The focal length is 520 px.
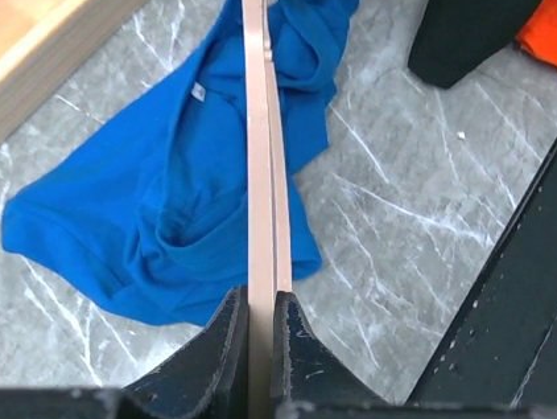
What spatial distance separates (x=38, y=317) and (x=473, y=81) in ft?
1.40

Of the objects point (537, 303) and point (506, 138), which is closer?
point (537, 303)

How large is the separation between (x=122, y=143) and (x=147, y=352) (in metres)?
0.18

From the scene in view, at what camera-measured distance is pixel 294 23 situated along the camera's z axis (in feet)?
1.44

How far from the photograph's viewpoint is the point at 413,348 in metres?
0.40

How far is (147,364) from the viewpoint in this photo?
0.39m

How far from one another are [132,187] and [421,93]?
26.9 cm

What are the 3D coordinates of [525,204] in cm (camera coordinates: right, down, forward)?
(21.6, -0.4, 44.5)

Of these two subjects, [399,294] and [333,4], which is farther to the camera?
[333,4]

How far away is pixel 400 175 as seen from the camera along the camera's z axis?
17.60 inches

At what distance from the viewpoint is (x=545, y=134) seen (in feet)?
1.52

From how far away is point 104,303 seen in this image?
37.8cm

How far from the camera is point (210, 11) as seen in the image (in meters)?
0.50

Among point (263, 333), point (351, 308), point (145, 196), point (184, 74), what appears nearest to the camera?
point (263, 333)

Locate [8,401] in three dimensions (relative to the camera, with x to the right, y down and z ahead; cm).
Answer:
(-1.8, 1.3, 3.4)

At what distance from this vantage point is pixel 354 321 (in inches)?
15.91

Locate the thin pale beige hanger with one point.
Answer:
(262, 106)

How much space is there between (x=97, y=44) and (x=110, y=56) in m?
0.01
